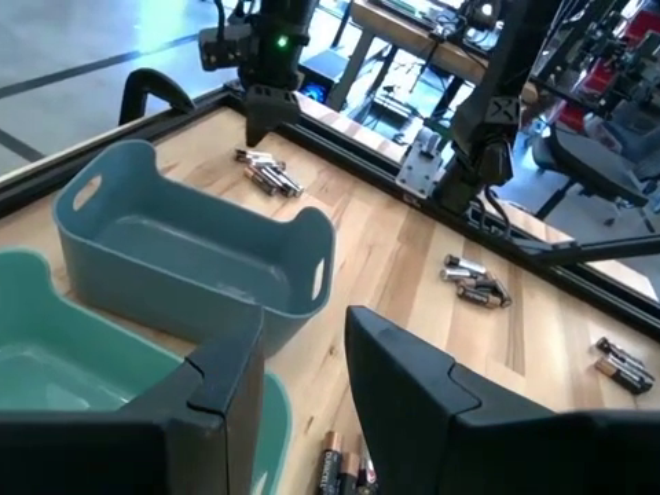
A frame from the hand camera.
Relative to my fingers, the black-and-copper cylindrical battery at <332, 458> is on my right.
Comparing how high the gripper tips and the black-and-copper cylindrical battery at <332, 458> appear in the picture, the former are higher.
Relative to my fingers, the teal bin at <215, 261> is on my left.
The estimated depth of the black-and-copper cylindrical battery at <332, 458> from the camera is 308 millimetres.
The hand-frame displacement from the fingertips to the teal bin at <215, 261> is 60 millimetres left, 99 millimetres down and 300 millimetres forward.
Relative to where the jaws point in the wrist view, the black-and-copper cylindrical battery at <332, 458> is 185 millimetres down.
